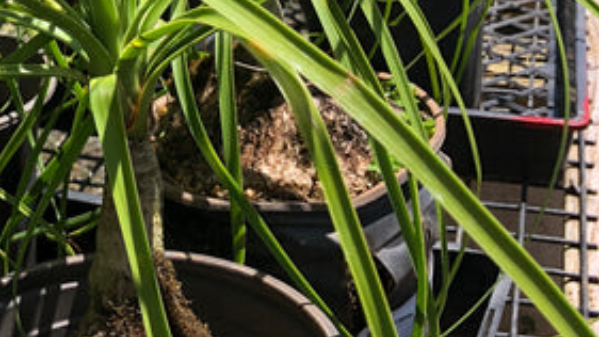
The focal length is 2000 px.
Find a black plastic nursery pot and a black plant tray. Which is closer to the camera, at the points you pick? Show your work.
Black plastic nursery pot: at (325, 265), depth ≈ 142.7 cm
Black plant tray: at (527, 77), depth ≈ 196.8 cm
Comparison: 142.7 < 196.8
Closer: black plastic nursery pot
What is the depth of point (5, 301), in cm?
127.7
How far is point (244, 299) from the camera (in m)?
1.292
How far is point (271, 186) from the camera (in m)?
1.485
